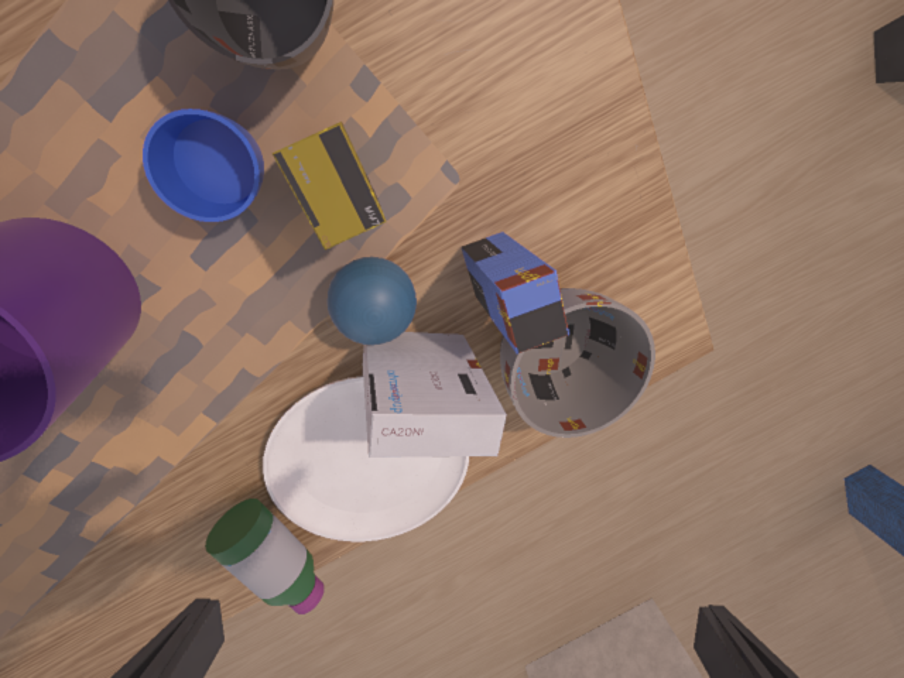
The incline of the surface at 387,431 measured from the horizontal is 0°.
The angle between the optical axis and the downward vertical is 27°.
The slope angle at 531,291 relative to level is 0°.
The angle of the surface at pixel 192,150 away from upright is 90°.
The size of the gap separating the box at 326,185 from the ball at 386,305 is 25mm.
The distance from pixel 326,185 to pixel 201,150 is 105mm.
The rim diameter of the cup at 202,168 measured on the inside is 51mm.
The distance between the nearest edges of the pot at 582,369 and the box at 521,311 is 3mm.
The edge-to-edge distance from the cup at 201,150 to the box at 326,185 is 15mm.
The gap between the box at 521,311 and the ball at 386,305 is 41mm.
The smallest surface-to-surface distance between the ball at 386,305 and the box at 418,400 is 5mm.
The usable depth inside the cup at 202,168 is 33mm.
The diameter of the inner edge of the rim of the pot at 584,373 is 97mm.
